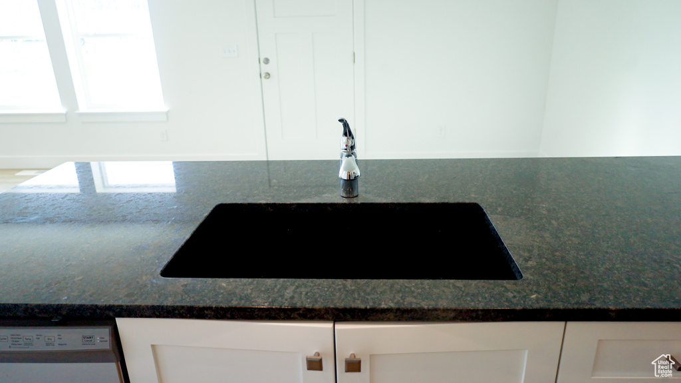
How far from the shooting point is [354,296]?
675mm

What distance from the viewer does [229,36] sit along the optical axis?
3783 millimetres

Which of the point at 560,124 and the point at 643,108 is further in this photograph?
the point at 560,124

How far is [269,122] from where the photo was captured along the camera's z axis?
4012 millimetres

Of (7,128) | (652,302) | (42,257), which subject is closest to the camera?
(652,302)

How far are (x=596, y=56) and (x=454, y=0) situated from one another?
124 cm

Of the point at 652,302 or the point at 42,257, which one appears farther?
the point at 42,257

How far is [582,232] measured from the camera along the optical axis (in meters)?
0.88

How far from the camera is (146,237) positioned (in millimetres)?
884

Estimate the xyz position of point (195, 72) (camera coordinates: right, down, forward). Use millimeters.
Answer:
(-1346, -1103, 3898)

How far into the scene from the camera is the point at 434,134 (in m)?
4.03

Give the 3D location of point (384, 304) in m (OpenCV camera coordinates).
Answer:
(0.07, 0.17, 0.65)

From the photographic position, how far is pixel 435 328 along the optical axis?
2.20ft

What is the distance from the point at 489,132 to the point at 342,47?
160 cm

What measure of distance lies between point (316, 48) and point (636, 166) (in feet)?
9.70

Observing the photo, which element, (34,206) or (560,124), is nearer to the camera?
(34,206)

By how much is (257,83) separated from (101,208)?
3.00 m

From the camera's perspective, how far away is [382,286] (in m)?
0.70

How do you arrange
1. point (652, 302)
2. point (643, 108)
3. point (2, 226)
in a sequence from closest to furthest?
1. point (652, 302)
2. point (2, 226)
3. point (643, 108)

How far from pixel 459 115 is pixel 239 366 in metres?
3.62

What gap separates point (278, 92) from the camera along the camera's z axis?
3.91 metres

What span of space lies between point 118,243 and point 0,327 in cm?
23

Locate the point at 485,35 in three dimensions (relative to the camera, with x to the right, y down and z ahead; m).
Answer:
(1.27, -1.37, 3.70)
